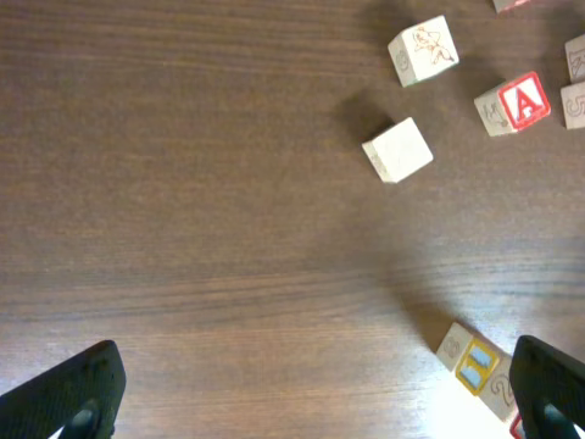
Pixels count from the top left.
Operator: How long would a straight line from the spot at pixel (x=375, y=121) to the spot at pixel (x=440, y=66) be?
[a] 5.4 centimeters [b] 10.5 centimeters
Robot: [a] 5.4 centimeters
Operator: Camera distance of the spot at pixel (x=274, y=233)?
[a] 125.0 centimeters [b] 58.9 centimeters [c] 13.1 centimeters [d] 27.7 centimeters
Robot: [d] 27.7 centimeters
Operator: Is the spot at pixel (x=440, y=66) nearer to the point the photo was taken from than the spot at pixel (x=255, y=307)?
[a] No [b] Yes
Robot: [b] Yes
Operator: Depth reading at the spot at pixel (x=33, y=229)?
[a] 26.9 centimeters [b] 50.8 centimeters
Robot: [a] 26.9 centimeters
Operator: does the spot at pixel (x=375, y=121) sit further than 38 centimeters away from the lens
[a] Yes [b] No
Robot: [b] No
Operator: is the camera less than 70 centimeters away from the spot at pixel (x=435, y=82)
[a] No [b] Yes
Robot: [b] Yes
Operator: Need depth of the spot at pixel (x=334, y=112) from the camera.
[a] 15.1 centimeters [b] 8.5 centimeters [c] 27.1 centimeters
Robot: [c] 27.1 centimeters
